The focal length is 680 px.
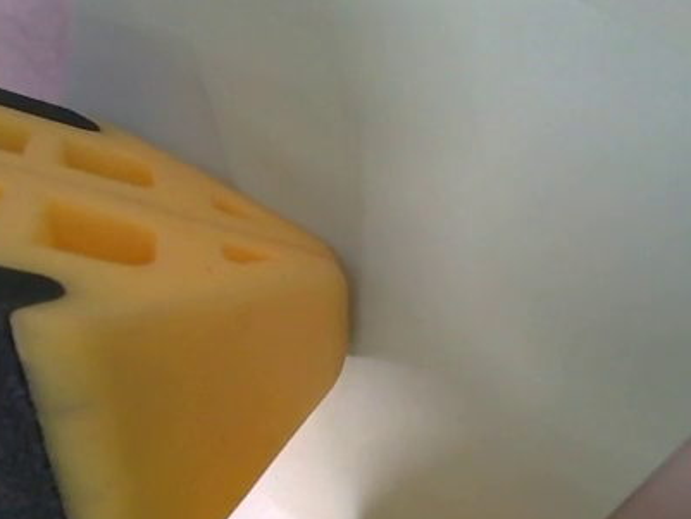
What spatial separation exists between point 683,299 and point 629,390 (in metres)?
0.01

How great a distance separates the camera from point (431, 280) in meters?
0.07

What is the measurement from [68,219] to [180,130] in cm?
3.4

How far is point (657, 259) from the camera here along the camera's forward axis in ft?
0.19

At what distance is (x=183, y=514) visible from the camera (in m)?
0.06

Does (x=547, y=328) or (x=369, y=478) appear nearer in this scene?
(x=547, y=328)

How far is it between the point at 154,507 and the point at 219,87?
0.05m

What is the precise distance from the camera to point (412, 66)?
69mm

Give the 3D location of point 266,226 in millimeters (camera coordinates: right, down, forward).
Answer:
(-9, -4, 79)

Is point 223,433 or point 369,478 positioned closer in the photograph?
point 223,433

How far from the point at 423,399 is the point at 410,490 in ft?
0.04

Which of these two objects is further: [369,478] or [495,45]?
[369,478]

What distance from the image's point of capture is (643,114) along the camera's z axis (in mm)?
57

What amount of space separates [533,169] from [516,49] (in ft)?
0.04

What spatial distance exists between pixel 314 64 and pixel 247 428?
0.04 metres

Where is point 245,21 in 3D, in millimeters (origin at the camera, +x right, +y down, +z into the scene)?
(-12, -28, 82)

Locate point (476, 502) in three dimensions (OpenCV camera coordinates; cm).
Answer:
(1.5, 2.8, 7.7)

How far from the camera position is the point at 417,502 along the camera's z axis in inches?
3.27

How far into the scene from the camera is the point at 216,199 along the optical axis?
8.3 cm

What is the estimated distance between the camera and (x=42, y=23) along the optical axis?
10.7cm

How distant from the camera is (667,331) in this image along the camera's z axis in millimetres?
60
